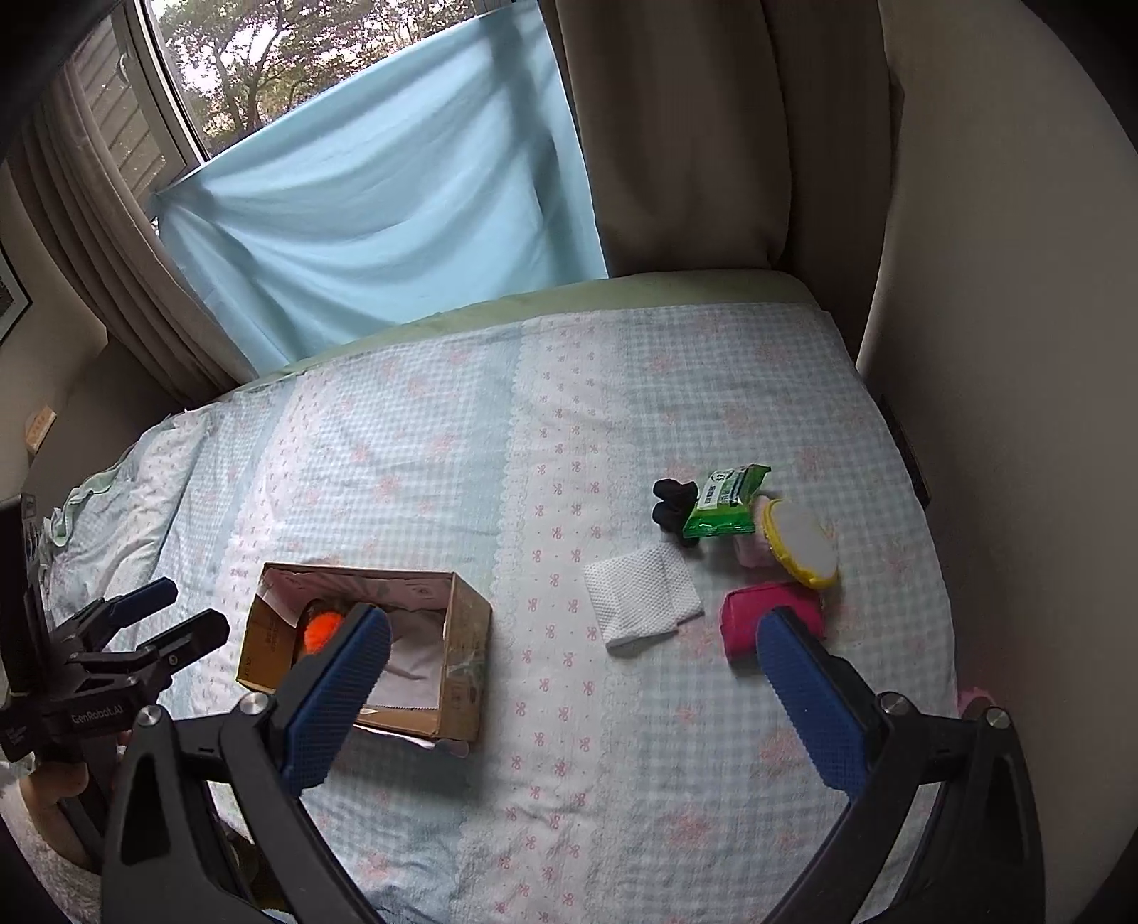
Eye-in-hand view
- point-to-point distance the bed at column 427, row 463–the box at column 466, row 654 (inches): 13.0
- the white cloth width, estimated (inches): 4.5
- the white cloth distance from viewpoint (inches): 17.8
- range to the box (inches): 16.4
